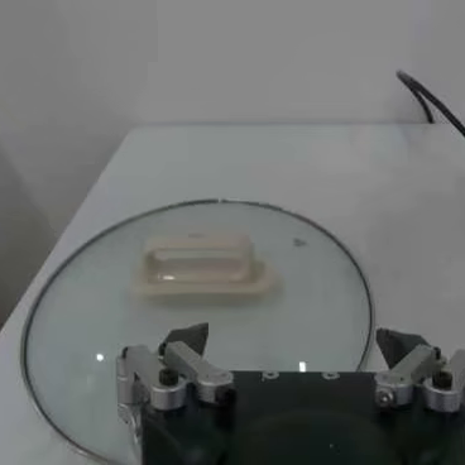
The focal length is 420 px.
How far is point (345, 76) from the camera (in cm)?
57.0
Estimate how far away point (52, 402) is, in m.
0.273
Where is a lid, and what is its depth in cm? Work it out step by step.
Position in the image: (296, 329)
Edge pixels: (27, 382), (347, 251)
Size in pixels = sqrt((347 - 27)^2 + (382 - 251)^2) = 346 px
Actual size: about 27.3 cm
Distance = focal length * actual size / size in pixels = 420 * 27.3 / 346 = 33.1 cm
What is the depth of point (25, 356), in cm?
29.8
